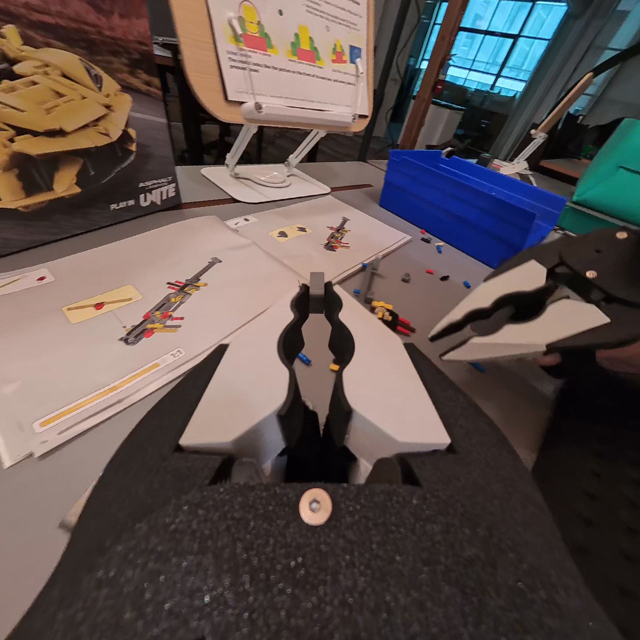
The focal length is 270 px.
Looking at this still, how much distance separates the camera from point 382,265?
39.6 cm

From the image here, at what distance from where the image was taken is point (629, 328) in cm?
16.6

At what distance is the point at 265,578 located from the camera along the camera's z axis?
0.041 meters

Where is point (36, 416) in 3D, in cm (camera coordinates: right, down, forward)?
(-18.0, 6.1, 17.1)

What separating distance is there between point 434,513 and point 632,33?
25.688 ft

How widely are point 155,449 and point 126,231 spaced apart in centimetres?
36.2

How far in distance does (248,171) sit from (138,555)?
0.617 meters

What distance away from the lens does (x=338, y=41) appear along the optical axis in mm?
425

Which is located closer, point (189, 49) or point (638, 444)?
point (638, 444)

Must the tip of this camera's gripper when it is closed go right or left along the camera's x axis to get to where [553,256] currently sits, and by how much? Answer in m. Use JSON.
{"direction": "right", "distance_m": 0.182}

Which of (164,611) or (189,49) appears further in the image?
(189,49)

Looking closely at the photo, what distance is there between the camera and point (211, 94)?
1.099 ft

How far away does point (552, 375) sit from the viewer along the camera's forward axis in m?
0.236

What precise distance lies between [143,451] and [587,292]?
271 millimetres

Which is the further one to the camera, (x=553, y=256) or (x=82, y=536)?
(x=553, y=256)

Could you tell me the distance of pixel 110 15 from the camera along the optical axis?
0.252 m

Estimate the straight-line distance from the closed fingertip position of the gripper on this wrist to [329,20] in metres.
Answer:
0.506

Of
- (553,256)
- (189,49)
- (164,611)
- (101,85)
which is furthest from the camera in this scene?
(189,49)

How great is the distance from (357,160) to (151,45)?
0.658m

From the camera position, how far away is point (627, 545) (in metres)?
0.165

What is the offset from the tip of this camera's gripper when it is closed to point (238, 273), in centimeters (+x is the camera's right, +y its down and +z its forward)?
(-9.0, -3.7, 14.5)

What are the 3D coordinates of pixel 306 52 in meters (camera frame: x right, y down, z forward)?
(-0.019, -0.394, 0.396)

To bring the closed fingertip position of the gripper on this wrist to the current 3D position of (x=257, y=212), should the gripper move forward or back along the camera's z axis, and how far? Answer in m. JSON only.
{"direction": "forward", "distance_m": 0.290}

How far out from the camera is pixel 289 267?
1.058 ft

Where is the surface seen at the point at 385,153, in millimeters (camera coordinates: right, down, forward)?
(1001, -2527, 4083)

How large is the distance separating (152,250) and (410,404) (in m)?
0.329

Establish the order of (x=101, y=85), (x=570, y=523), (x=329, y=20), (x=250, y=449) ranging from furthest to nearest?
1. (x=329, y=20)
2. (x=101, y=85)
3. (x=570, y=523)
4. (x=250, y=449)
